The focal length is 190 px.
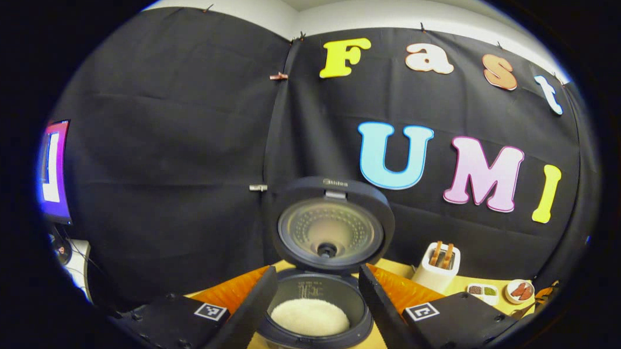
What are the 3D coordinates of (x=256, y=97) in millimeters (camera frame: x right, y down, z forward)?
(-306, -492, 940)

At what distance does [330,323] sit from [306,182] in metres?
0.360

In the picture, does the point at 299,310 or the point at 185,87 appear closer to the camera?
the point at 299,310

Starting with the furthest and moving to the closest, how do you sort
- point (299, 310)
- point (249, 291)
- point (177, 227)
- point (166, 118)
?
point (177, 227), point (166, 118), point (299, 310), point (249, 291)

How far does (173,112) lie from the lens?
58.4 centimetres

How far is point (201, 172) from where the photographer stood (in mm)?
745

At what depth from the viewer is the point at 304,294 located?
36.5cm

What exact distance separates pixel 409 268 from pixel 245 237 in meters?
0.858

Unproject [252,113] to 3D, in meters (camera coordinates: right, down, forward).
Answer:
(-0.319, -0.380, 0.939)

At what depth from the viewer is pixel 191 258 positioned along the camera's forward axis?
0.683 metres

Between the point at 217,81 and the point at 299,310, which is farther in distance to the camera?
the point at 217,81

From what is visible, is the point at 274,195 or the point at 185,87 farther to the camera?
the point at 274,195

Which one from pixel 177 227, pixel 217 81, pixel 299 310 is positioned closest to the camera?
pixel 299 310

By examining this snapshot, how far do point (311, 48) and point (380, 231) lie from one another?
1265 millimetres

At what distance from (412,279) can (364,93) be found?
2.959 feet

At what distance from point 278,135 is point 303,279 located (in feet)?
2.862

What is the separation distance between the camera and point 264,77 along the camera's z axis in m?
0.958

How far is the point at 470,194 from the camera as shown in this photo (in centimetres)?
53.8

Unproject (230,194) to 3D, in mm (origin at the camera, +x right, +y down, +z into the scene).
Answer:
(-407, 109, 886)

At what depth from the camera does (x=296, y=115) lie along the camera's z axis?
1.000m

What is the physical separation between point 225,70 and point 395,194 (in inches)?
41.61

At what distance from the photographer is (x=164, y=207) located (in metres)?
0.598

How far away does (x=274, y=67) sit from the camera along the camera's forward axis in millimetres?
999
